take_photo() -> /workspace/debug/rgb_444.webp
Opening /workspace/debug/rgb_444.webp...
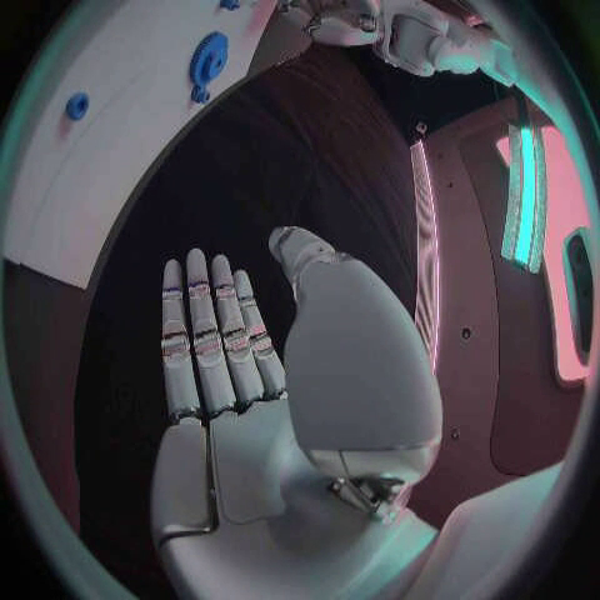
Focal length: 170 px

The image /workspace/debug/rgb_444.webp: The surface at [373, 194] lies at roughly 105.3 centimetres from the camera.
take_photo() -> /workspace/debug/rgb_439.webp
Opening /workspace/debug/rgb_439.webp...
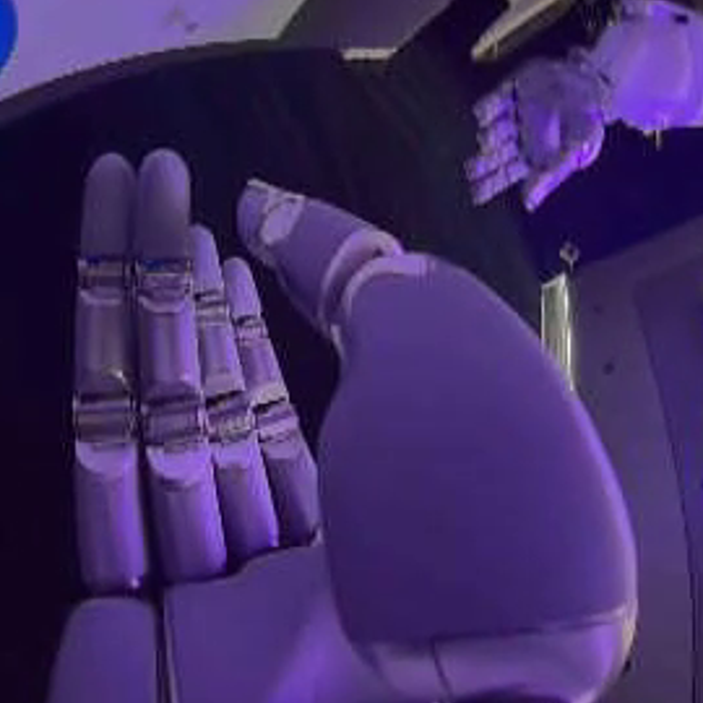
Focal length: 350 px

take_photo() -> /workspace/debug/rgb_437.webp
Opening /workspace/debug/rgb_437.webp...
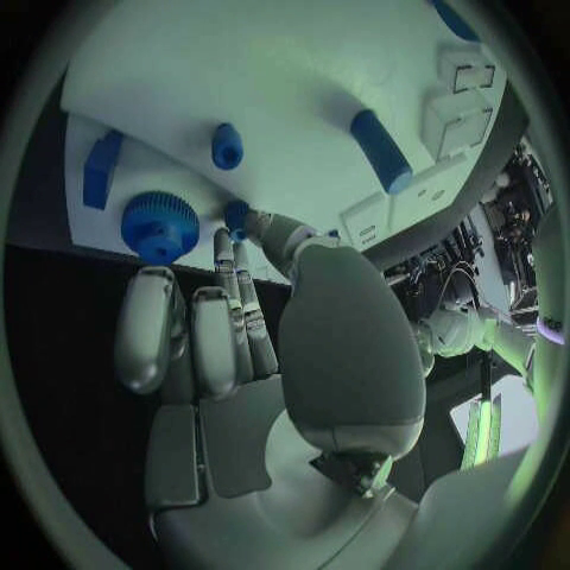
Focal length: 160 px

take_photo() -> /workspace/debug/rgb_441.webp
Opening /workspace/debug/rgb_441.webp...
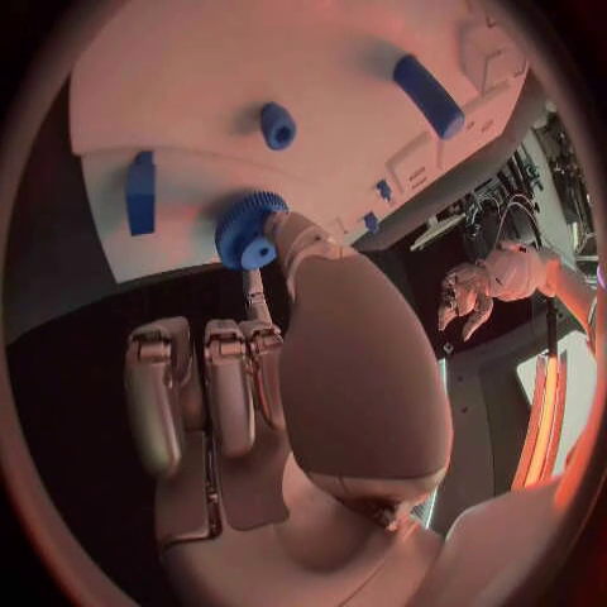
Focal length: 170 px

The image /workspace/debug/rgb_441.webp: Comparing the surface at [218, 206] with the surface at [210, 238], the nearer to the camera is the surface at [218, 206].
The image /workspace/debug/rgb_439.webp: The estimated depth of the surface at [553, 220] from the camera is 239.1 centimetres.
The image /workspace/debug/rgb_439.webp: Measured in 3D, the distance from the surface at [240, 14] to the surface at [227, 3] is 2.5 centimetres.
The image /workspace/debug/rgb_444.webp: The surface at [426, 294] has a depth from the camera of 125.7 centimetres.
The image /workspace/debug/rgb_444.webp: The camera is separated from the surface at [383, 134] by 129.1 centimetres.
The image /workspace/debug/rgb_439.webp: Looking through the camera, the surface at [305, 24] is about 33.5 centimetres away.
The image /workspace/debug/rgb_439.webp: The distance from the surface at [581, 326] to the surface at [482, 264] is 96.0 centimetres.
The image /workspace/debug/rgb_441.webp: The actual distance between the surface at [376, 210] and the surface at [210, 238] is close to 24.2 centimetres.
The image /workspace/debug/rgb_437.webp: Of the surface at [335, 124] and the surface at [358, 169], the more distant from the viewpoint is the surface at [358, 169].
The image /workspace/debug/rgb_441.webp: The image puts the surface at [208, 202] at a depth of 9.4 centimetres.
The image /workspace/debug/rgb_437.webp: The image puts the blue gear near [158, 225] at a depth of 8.7 centimetres.
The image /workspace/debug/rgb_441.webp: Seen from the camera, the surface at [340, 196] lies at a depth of 16.5 centimetres.
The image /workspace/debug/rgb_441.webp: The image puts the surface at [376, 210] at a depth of 24.3 centimetres.
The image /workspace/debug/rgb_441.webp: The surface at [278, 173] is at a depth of 10.1 centimetres.
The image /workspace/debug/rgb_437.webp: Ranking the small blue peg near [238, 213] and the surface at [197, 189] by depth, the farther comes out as the small blue peg near [238, 213].
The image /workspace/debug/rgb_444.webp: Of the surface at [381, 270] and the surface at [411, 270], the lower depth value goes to the surface at [381, 270].
